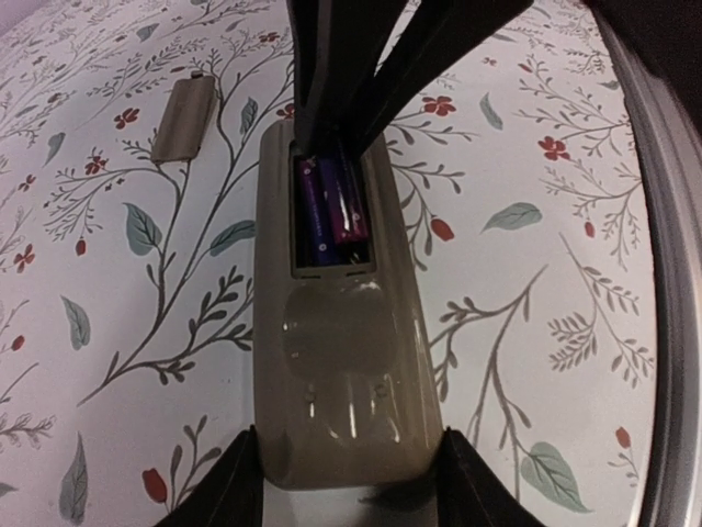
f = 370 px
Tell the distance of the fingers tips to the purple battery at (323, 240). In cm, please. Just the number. 5.9
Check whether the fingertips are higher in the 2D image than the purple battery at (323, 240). no
